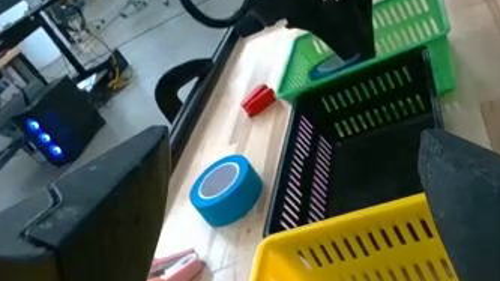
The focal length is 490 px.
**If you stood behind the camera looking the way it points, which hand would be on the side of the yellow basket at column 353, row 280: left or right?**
right

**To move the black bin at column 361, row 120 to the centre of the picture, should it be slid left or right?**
left

